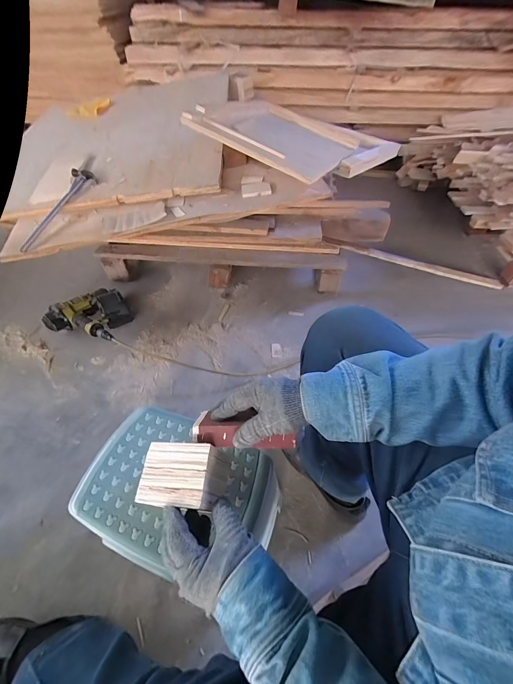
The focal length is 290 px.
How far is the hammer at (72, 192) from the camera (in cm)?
93.2
